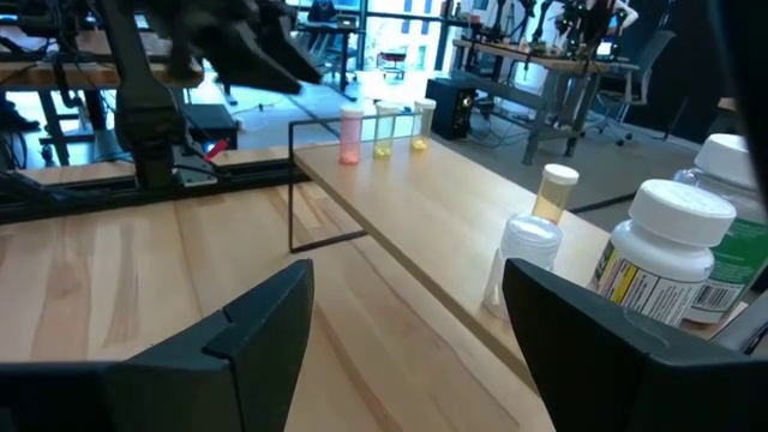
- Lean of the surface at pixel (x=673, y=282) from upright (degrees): 8
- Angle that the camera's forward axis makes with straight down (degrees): 60
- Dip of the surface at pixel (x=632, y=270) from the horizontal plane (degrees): 87
